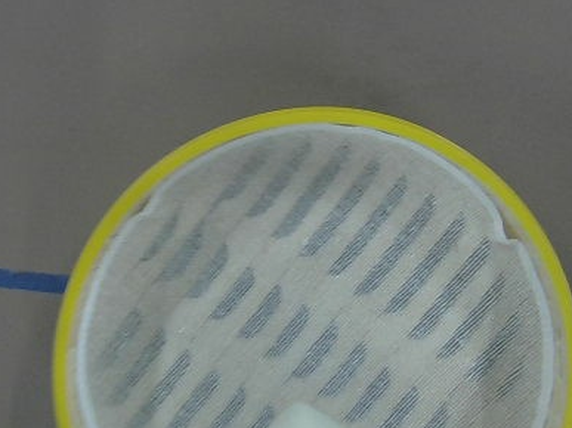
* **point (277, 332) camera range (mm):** 341
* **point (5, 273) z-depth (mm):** 364
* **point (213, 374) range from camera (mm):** 341
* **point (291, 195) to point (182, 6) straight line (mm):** 116
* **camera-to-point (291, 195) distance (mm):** 335
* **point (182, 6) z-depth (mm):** 355
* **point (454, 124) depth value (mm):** 353
